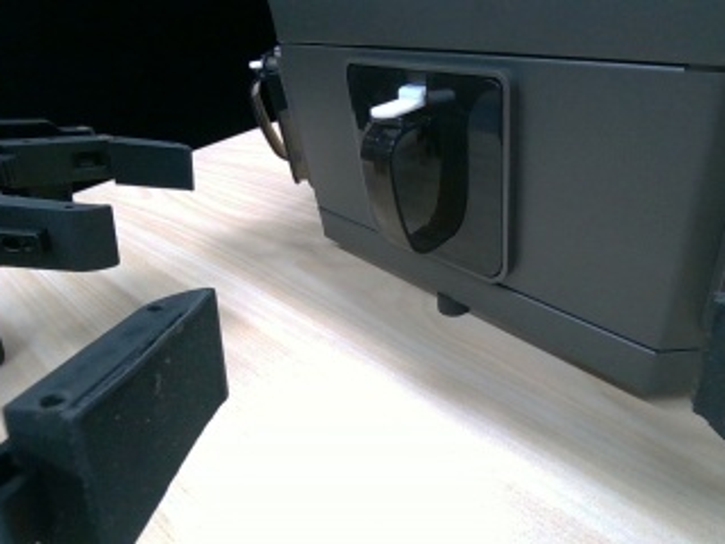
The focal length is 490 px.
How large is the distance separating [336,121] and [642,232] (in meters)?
0.17

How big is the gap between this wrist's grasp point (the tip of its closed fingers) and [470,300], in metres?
0.14

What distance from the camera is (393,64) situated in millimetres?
215

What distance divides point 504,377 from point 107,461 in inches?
7.04

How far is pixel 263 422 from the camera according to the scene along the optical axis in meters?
0.22

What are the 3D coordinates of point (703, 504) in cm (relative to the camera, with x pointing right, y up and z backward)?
(11.3, -7.7, -15.2)

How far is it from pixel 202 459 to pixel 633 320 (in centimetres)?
17.8

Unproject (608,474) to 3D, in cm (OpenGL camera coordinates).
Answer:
(8.8, -7.3, -16.8)

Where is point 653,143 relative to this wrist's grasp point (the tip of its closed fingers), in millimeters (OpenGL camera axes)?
(70, 46, -32)

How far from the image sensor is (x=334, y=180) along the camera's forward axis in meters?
0.30

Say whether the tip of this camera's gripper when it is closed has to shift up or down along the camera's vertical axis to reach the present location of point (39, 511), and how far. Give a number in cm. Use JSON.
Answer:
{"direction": "down", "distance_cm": 2.1}

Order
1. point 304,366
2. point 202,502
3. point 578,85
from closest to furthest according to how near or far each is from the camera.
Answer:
point 578,85, point 202,502, point 304,366

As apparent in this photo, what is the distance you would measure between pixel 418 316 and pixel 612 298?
10.5cm

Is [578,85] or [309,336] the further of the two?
[309,336]

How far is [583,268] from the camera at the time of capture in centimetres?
18.3

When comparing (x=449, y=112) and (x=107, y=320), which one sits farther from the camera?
(x=107, y=320)

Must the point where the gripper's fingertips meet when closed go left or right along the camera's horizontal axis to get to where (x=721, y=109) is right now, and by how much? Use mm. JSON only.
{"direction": "right", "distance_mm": 79}

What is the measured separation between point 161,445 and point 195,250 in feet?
0.99

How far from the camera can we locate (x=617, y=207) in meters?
0.16

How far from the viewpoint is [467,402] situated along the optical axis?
0.21 meters

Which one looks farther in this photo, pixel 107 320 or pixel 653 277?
pixel 107 320

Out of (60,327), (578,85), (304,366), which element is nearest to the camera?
(578,85)

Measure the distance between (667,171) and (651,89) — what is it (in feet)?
0.08

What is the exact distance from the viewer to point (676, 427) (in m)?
0.18

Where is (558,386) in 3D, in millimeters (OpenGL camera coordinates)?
(84, -49, -204)

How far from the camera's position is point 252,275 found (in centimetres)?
32.1

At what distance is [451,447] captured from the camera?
0.19m
